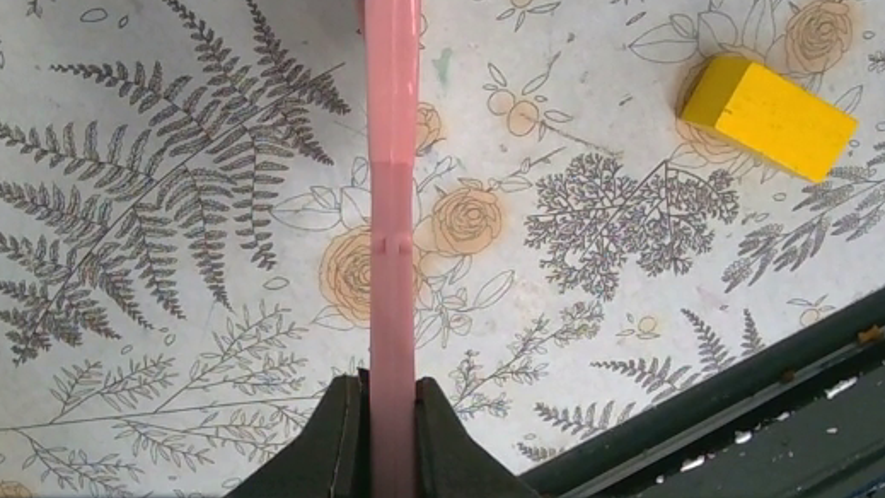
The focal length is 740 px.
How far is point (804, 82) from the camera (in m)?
0.275
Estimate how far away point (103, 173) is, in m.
0.255
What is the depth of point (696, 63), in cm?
26.8
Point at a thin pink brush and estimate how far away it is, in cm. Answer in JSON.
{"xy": [394, 132], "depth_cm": 12.3}
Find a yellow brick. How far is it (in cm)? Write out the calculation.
Pixel: (768, 118)
Opposite edges: (694, 78), (841, 151)
Apparent span = √((841 − 694)² + (151 − 78)²) = 164 px
Physical span ≈ 5.7 cm
Depth = focal length × physical span ÷ apparent span = 740 × 5.7 ÷ 164 = 25.7 cm
